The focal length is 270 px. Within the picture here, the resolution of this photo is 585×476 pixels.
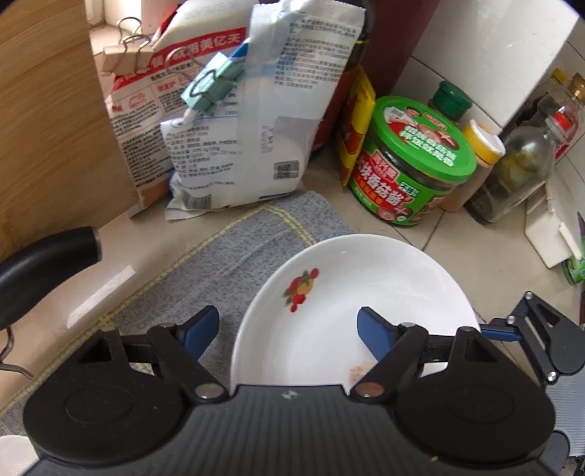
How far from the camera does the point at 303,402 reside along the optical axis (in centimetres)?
5.5

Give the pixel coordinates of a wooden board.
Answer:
[48, 121]

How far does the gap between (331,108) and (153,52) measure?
0.140 meters

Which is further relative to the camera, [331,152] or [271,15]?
[331,152]

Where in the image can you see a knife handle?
(44, 264)

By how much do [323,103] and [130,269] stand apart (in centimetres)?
17.4

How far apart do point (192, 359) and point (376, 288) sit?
14.7cm

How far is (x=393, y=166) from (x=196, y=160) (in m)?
0.142

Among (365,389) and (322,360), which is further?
(322,360)

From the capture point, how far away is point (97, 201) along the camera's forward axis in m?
0.117

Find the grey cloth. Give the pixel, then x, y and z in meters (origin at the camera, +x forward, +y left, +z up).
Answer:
(227, 256), at (0.188, 0.043, -0.007)

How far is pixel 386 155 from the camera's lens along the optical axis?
0.634ft

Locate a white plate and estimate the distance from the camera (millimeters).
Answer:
(366,293), 188 millimeters

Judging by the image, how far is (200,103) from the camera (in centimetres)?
12.5

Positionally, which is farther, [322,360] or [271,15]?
[322,360]

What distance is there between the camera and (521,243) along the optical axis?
0.973 feet

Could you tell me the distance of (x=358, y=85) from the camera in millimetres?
177

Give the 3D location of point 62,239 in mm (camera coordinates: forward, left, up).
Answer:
(95, 106, 4)

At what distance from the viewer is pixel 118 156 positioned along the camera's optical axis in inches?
4.52

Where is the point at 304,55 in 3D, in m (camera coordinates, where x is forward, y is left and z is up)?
(0.131, -0.009, 0.112)

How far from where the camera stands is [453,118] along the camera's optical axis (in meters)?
0.219
